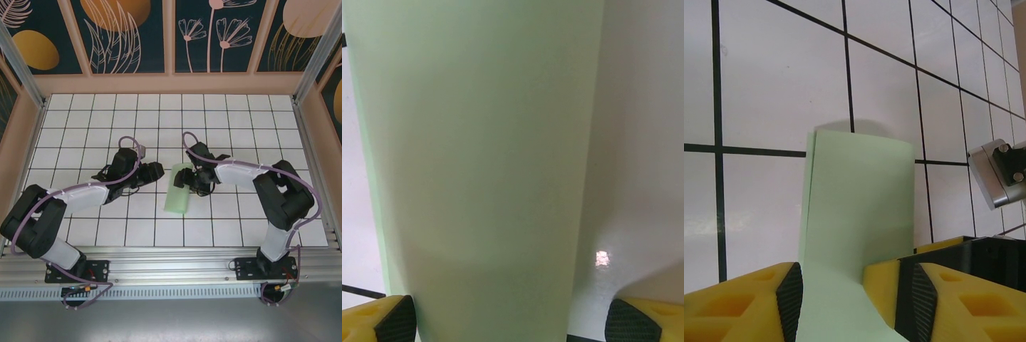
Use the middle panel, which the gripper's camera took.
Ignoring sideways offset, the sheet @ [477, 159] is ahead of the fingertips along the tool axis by 0.7 cm.
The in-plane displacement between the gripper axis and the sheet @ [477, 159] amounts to 1.0 cm to the left and 4.5 cm up.
